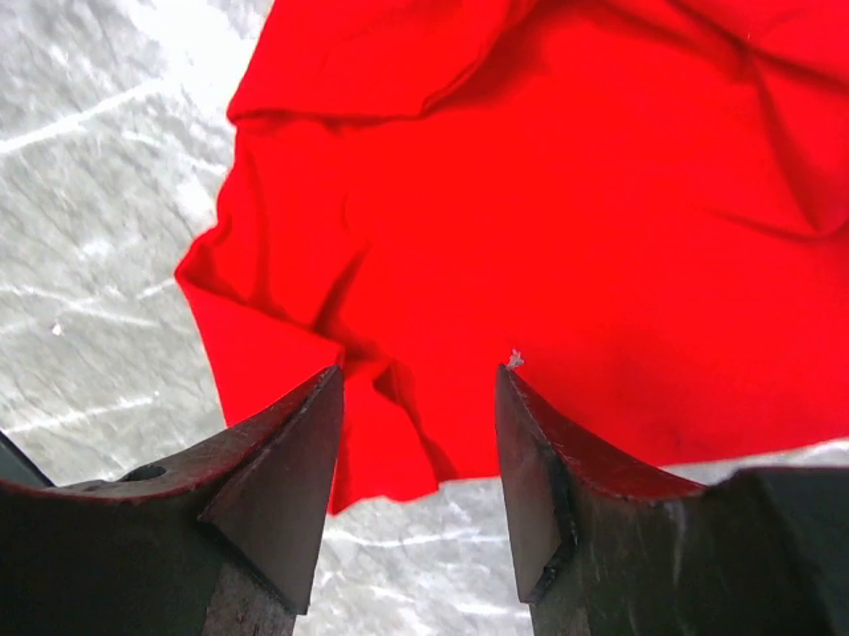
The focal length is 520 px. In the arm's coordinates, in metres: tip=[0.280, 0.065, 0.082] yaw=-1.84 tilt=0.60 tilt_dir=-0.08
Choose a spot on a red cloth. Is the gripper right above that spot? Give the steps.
Red cloth: pixel (593, 186)
Going straight down, the gripper lands at: (444, 312)
Error right in the image: about 0.055 m
Error up in the image: about 0.052 m
Image right, in the arm's axes = (cos(yaw), sin(yaw)) = (cos(-1.84), sin(-1.84)) = (-0.266, -0.964)
Image up, in the arm's axes = (-sin(yaw), cos(yaw)) = (0.964, -0.266)
Move = error right * image right + error up * image up = 0.055 * (-0.266, -0.964) + 0.052 * (0.964, -0.266) = (0.035, -0.067) m
New position = tip + move = (0.280, 0.065) + (0.035, -0.067) = (0.315, -0.002) m
Length of the move = sqrt(0.035^2 + (-0.067)^2) = 0.076 m
Lined up (within 0.02 m)? 0.076 >= 0.02, so no
